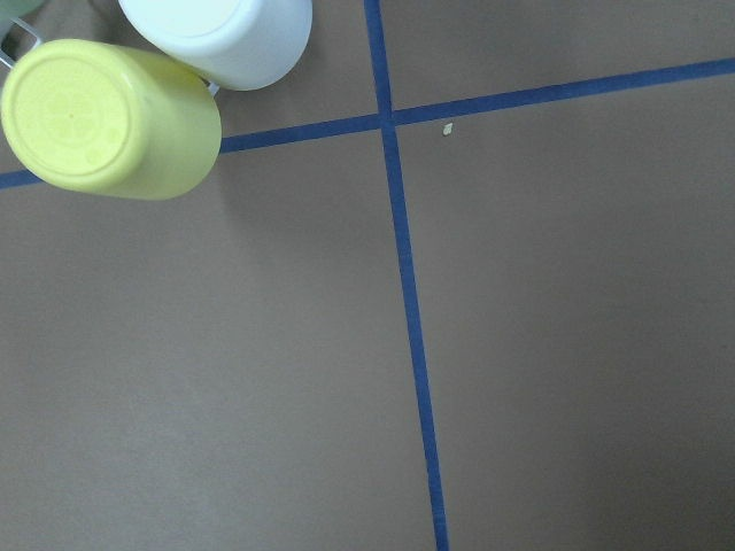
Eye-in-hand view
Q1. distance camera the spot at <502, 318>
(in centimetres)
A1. 38.1 cm

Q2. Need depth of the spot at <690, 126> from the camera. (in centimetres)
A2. 35.3 cm

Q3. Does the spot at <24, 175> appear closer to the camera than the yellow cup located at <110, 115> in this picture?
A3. no

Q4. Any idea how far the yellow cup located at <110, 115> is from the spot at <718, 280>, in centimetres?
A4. 39.1 cm

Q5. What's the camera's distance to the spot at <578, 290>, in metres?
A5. 0.377 m

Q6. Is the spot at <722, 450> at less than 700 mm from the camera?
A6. yes

